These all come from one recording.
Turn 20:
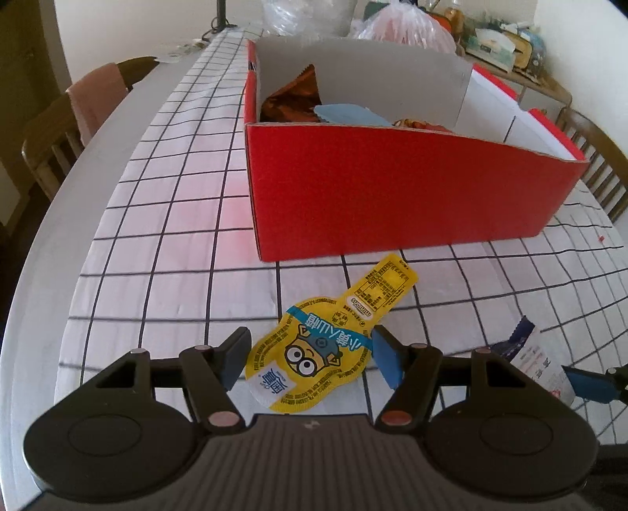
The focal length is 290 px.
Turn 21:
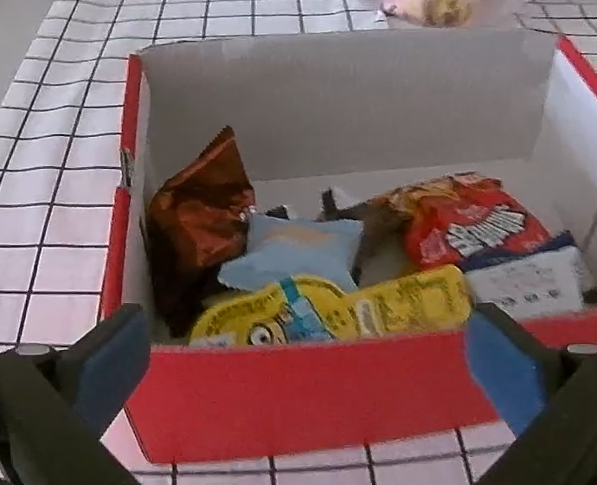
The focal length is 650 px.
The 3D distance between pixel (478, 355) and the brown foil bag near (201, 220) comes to 21.9 centimetres.
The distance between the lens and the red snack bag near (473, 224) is 35.7 centimetres.
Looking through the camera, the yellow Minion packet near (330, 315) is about 26.7 centimetres away.
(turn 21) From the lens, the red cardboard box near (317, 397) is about 25.3 centimetres away.
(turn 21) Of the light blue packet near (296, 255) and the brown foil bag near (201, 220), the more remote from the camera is the brown foil bag.
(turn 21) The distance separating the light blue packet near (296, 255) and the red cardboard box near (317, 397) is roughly 6.5 centimetres.
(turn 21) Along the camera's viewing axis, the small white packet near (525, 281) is 31.0 centimetres out.
